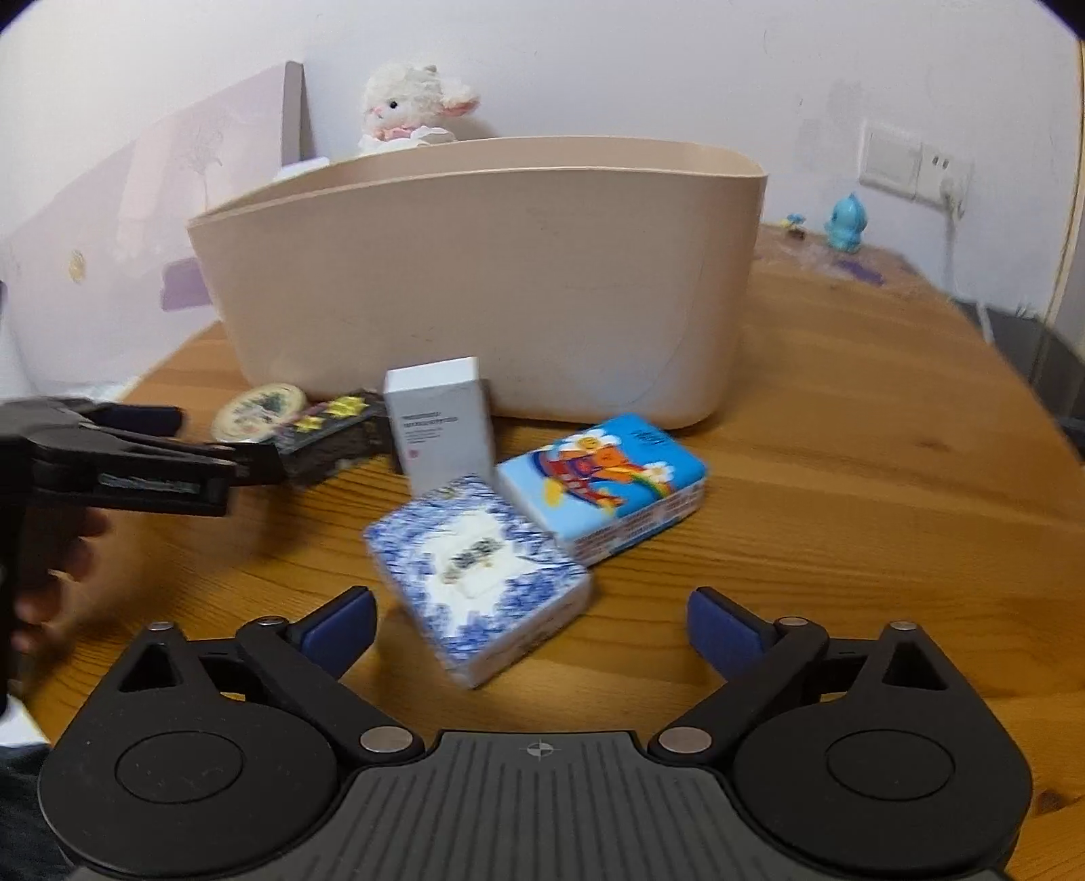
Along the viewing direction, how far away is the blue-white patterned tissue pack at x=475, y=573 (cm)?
Estimated at 15.0 centimeters.

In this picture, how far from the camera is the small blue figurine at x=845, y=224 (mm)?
I'd say 474 millimeters.

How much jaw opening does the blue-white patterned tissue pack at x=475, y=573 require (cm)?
Just about 5.0 centimeters.

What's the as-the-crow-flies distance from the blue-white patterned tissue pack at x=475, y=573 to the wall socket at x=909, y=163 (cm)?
Around 72.3 centimeters.

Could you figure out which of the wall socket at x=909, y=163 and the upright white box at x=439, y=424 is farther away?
The wall socket, it's more distant.

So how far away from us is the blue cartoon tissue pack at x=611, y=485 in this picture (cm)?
I'd say 17.4 centimeters.

